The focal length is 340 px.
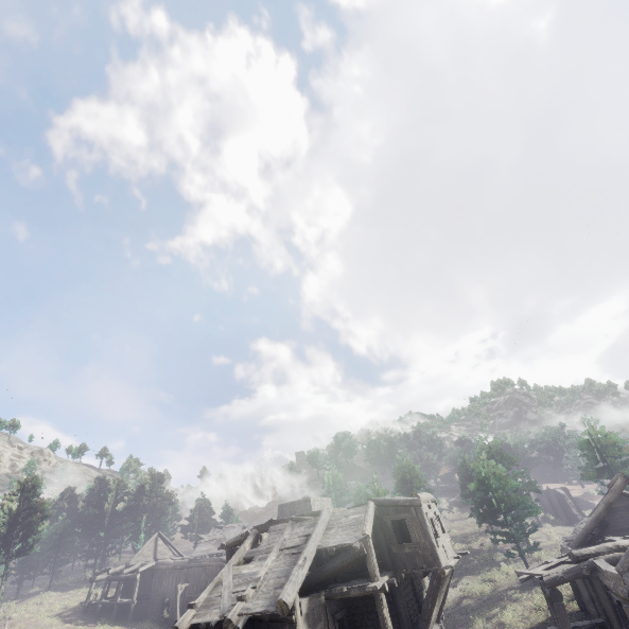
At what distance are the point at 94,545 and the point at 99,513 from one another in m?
5.50

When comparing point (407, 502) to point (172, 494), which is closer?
point (407, 502)

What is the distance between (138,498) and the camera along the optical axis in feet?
185

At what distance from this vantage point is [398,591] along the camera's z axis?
1474cm

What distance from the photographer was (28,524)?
35.8m

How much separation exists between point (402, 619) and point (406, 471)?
945 inches

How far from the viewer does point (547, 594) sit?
52.7ft

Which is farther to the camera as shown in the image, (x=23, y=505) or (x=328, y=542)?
(x=23, y=505)

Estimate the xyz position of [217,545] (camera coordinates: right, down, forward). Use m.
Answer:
(-11.26, 27.15, 38.55)

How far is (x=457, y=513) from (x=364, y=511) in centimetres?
6105

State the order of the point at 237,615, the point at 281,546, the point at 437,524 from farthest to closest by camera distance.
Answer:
the point at 437,524 > the point at 281,546 > the point at 237,615

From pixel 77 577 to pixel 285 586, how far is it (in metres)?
67.2

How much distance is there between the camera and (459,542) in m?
43.8

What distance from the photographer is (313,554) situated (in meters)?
14.3

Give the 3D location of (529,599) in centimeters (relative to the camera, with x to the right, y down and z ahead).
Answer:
(1528, 2044, 2386)

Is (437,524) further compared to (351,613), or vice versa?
(437,524)

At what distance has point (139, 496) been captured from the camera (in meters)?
56.7

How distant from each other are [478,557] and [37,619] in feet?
154

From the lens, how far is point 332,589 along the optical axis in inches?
552

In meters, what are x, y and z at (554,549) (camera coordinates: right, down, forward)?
(24.75, 24.58, 34.90)

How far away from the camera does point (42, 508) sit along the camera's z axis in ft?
119

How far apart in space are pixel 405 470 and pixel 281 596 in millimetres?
28348

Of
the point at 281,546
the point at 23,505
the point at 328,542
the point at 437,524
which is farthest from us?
the point at 23,505
